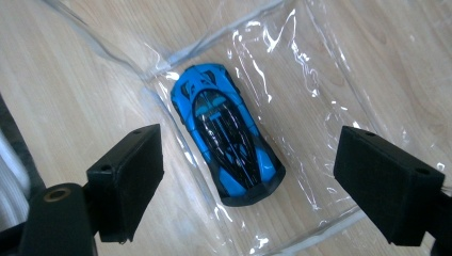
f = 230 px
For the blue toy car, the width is 6.1 centimeters.
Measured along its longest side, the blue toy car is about 14.9 centimeters.
